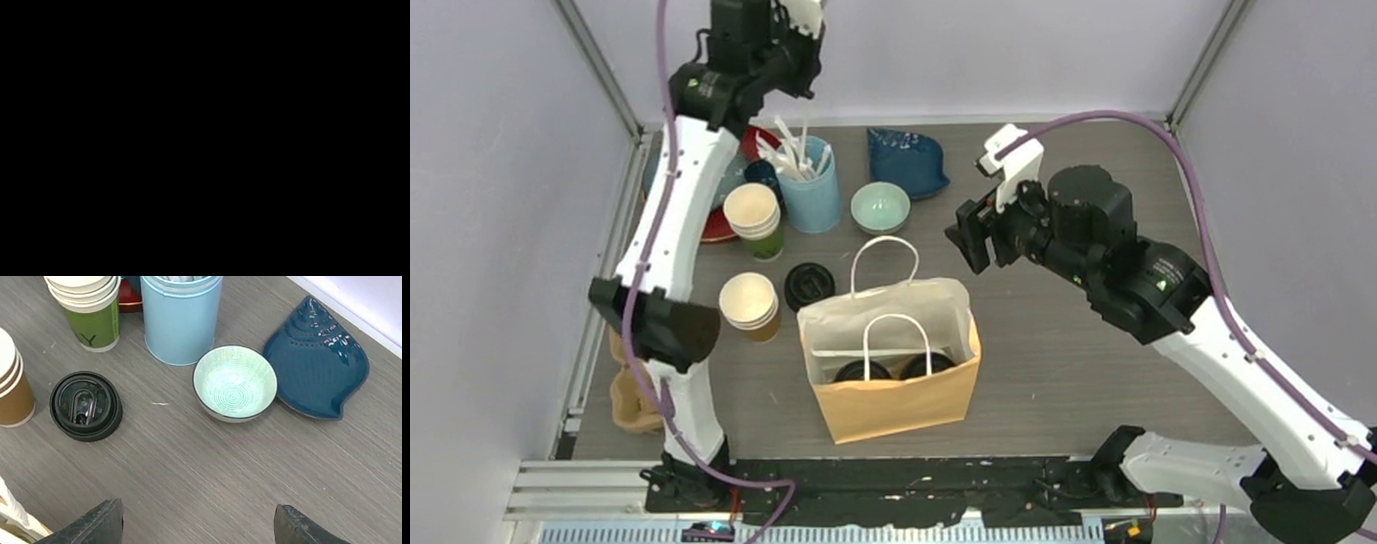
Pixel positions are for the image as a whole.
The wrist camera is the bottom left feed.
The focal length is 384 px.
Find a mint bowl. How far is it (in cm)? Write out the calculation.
Pixel: (233, 382)
Edges: (205, 354), (262, 411)
Apparent size = √((262 - 205)² + (411 - 354)²) = 81 px
True size ≈ 10.9 cm
Depth = focal length × true size / apparent size = 384 × 10.9 / 81 = 51.7 cm
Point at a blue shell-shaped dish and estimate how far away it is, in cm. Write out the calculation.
Pixel: (317, 361)
Edges: (276, 330), (351, 396)
Apparent size = √((351 - 276)² + (396 - 330)²) = 100 px
True size ≈ 14.6 cm
Depth = focal length × true size / apparent size = 384 × 14.6 / 100 = 56.1 cm
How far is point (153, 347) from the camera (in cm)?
55.7
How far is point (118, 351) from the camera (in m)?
0.569
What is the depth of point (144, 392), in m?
0.549
